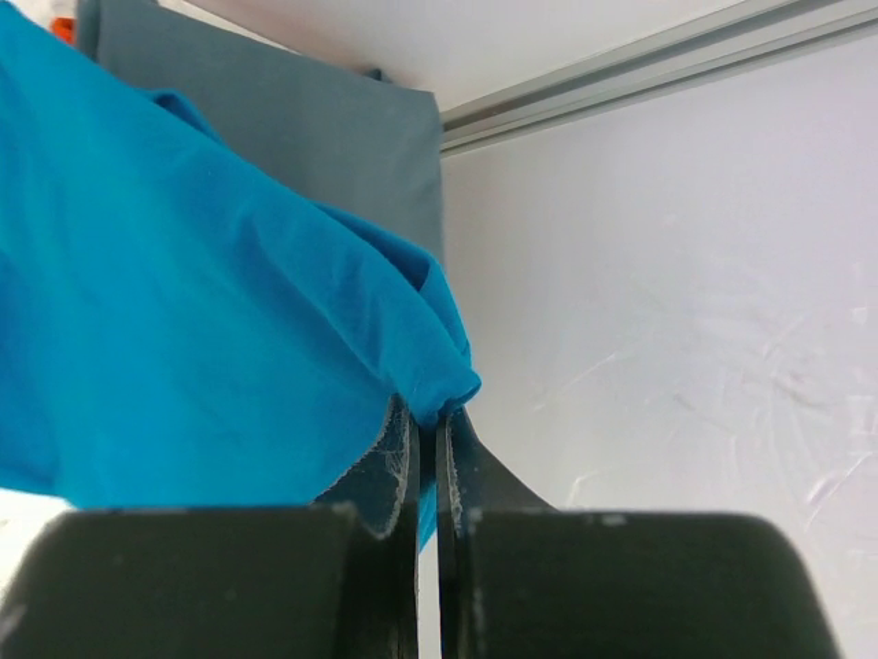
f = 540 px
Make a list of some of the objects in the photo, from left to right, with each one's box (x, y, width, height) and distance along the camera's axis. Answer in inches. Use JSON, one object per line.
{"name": "orange object", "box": [49, 18, 26, 27], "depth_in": 10.7}
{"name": "gray fabric box", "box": [77, 0, 365, 258], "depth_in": 14.8}

